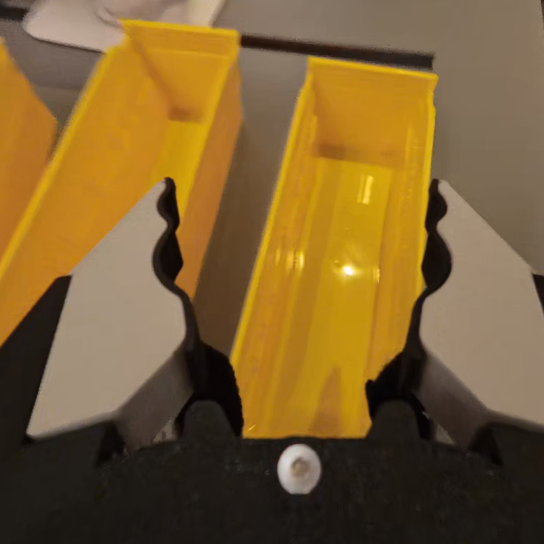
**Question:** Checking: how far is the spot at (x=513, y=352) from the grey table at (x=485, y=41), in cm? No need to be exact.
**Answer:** roughly 48 centimetres

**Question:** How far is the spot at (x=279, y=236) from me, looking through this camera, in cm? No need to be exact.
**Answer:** roughly 26 centimetres

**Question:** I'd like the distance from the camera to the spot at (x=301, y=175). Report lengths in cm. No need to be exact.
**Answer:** roughly 30 centimetres

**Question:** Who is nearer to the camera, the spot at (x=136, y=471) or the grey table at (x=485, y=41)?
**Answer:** the spot at (x=136, y=471)

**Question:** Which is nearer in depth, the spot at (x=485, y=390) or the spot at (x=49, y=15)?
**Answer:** the spot at (x=485, y=390)

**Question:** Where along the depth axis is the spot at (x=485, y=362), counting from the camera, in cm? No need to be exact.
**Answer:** roughly 7 centimetres

